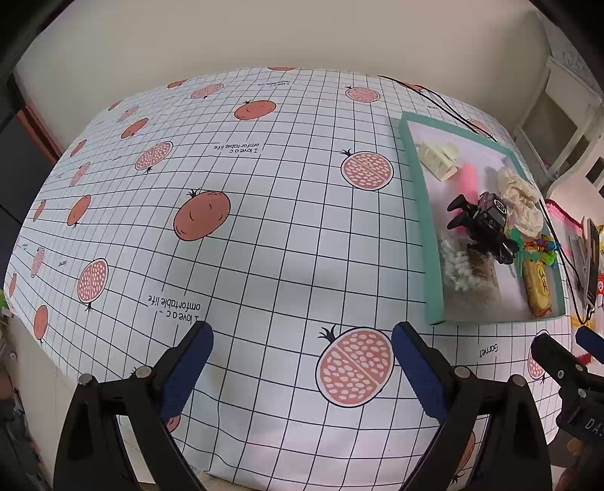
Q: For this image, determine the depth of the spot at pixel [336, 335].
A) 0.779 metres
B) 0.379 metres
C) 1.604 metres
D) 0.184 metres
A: D) 0.184 metres
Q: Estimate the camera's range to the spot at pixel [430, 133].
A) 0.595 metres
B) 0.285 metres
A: B) 0.285 metres
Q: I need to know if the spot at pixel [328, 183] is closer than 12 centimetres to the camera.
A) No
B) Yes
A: A) No
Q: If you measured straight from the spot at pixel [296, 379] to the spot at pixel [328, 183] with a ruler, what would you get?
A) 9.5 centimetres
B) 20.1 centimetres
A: B) 20.1 centimetres
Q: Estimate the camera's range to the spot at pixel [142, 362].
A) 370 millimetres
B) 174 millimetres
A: B) 174 millimetres
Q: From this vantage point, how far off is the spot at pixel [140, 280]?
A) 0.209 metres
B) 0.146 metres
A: A) 0.209 metres
